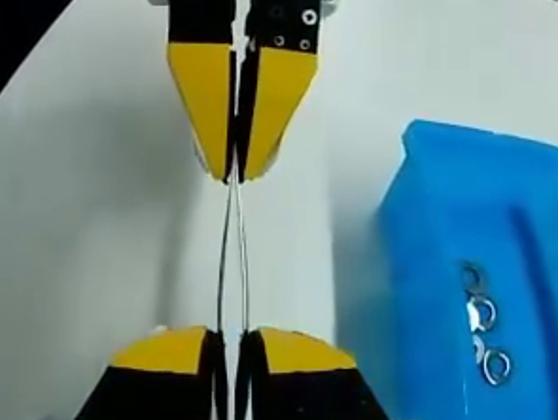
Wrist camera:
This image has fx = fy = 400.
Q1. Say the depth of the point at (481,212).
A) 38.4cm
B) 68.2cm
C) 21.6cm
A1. C

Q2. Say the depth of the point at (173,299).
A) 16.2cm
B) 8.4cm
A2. A

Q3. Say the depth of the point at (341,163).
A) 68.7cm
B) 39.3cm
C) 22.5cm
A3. C

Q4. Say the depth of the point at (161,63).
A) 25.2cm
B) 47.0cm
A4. A

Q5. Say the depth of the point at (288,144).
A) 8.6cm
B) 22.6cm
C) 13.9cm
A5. B

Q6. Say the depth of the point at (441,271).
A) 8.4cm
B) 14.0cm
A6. B

